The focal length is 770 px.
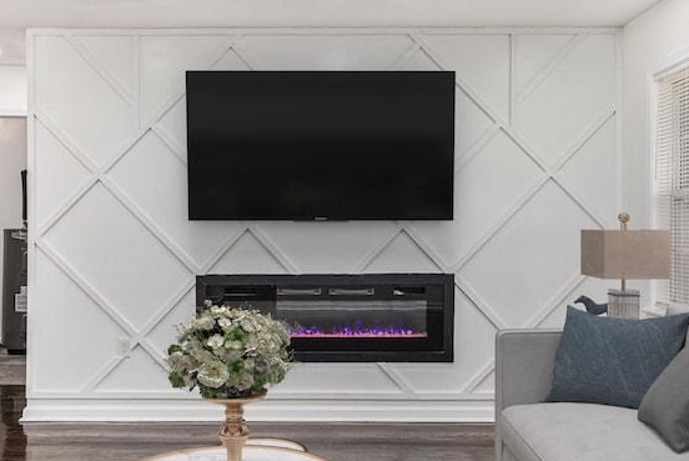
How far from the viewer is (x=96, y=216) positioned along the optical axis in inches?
202

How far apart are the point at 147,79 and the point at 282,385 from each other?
221 cm

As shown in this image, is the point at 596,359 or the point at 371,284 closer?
the point at 596,359

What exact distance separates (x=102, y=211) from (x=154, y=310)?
0.74 meters

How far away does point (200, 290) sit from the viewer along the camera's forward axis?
5.09m

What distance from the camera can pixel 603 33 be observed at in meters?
5.11

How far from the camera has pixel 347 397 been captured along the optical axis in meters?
5.10

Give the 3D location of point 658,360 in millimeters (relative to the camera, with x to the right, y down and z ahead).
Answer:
(1292, 534, 3178)

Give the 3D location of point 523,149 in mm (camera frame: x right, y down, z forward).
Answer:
(1187, -538, 5126)

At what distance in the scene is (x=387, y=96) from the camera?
16.4 ft

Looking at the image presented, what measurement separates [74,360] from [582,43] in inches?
156

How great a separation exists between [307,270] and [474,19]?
194 centimetres

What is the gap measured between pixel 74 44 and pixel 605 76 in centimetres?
353

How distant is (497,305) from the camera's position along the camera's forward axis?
16.8 feet

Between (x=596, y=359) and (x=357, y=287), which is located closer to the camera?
(x=596, y=359)

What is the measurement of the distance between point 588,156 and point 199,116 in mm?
2581

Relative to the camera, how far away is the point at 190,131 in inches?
197

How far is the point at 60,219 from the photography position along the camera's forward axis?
16.8ft

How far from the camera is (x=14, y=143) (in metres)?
8.32

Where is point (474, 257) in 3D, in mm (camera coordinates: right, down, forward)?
(865, 182, 5130)

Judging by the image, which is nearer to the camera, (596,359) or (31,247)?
(596,359)
